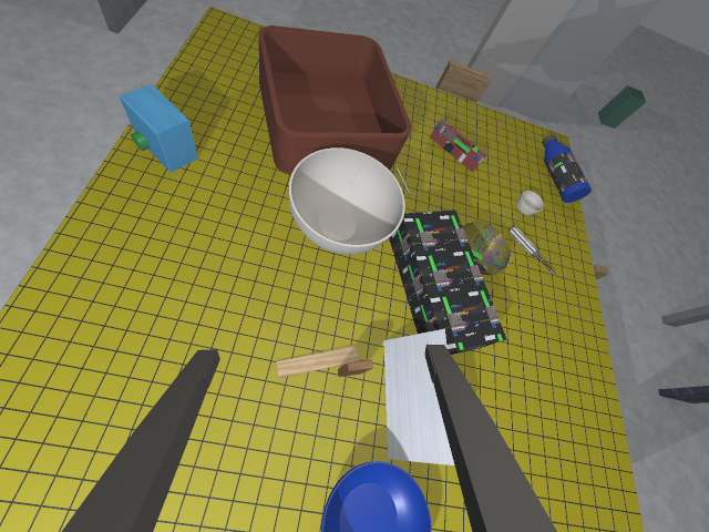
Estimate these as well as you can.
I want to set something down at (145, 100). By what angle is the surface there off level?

Around 0°

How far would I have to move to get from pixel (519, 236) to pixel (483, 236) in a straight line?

Around 3.2 inches

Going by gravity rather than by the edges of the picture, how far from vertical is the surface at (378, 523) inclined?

Around 90°

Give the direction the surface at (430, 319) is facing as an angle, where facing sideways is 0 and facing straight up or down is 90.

Around 1°

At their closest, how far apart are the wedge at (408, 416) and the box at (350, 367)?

Around 1.5 inches

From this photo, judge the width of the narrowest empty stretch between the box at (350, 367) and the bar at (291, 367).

Around 0.2 inches

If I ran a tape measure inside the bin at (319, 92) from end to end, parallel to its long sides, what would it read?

Around 9.6 inches

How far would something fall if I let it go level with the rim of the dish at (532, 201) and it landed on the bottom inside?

Around 0.7 inches

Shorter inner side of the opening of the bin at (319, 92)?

Around 8.5 inches

